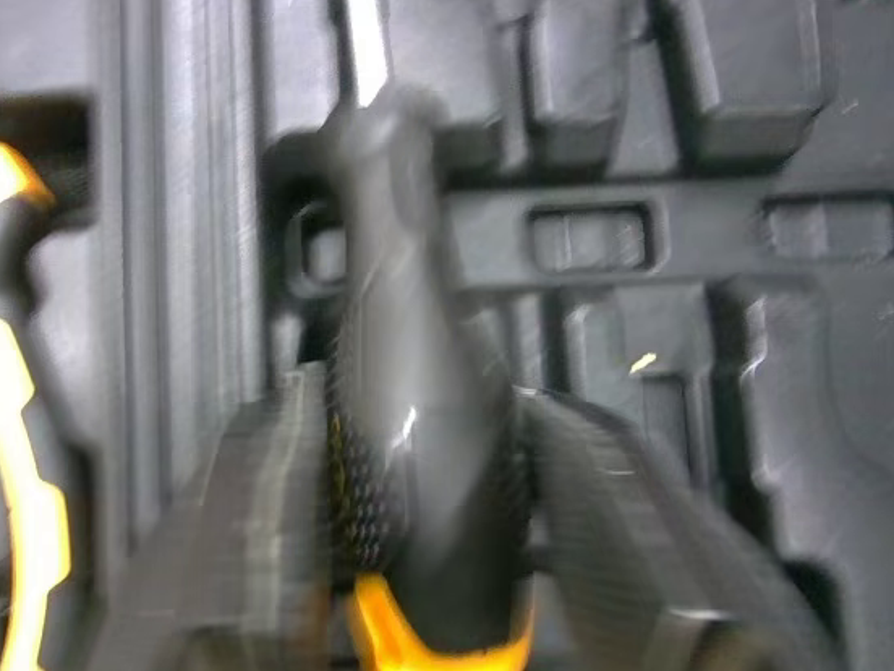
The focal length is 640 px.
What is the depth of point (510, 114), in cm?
11.1
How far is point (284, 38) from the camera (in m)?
0.11
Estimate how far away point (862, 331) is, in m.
0.11
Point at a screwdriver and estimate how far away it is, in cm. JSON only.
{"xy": [431, 517], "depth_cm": 7.3}
